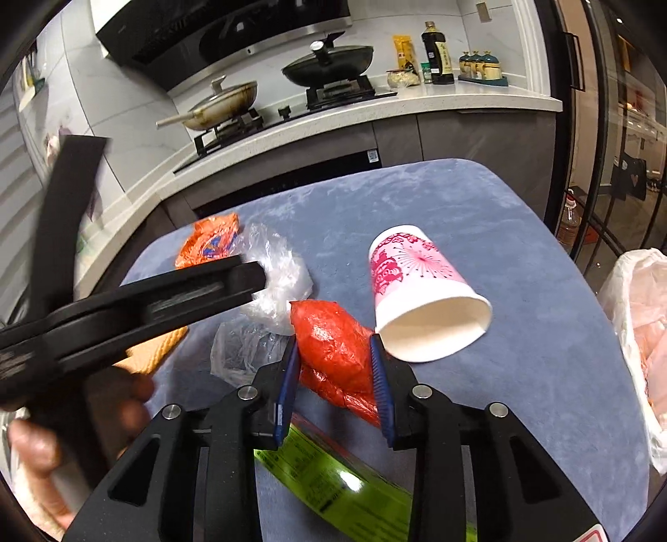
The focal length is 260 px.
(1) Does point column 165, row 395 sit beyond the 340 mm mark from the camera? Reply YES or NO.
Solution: NO.
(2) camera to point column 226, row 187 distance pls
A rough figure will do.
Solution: 669 mm.
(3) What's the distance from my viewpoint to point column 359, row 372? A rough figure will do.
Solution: 105 mm.
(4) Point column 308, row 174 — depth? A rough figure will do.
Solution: 663 mm.
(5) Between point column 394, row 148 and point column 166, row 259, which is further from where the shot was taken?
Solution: Point column 394, row 148.
